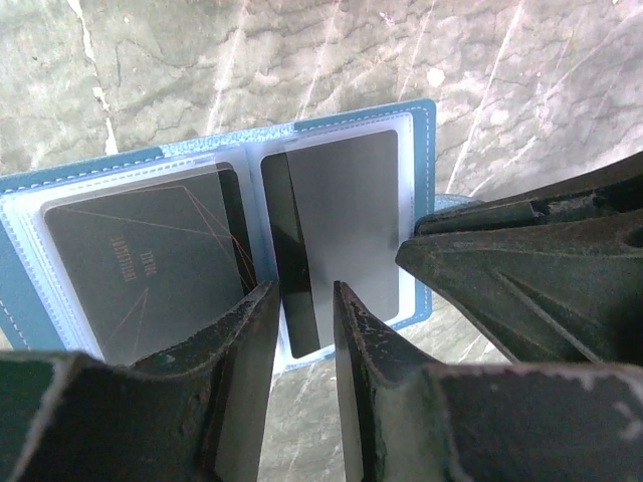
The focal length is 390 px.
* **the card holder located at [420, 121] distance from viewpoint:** 15.5 cm
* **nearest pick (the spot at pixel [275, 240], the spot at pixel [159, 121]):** the spot at pixel [159, 121]
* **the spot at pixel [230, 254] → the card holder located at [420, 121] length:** 9.0 cm
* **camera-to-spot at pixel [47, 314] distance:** 12.3 cm
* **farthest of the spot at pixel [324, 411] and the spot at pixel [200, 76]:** the spot at pixel [324, 411]
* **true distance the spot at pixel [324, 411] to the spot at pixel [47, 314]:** 13.1 cm
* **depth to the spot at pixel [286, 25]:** 12.4 cm
